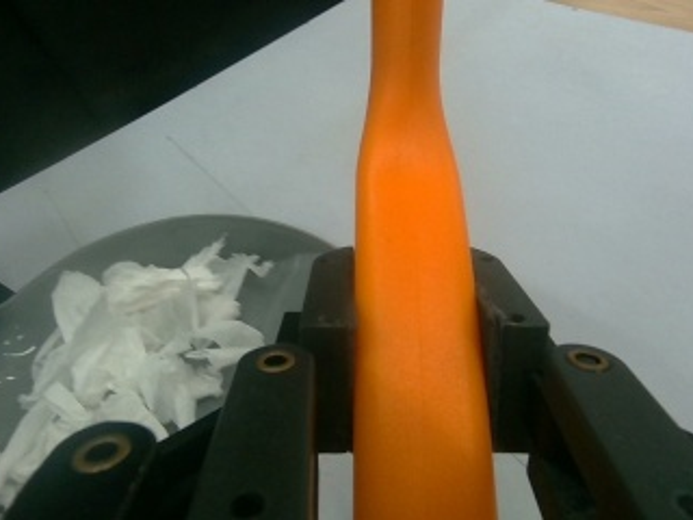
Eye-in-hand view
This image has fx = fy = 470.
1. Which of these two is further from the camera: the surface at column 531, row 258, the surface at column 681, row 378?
Comparing the surface at column 681, row 378 and the surface at column 531, row 258, the more distant object is the surface at column 531, row 258.
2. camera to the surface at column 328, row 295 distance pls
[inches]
Seen from the camera, the surface at column 328, row 295 lies at a depth of 3 inches.
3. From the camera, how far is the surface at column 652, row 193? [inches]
The surface at column 652, row 193 is at a depth of 9 inches.
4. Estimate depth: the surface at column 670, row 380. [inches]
Relative to the camera, the surface at column 670, row 380 sits at a depth of 7 inches.
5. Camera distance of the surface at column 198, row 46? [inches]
The range from the camera to the surface at column 198, row 46 is 34 inches.
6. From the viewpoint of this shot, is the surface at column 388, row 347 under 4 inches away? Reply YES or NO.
YES
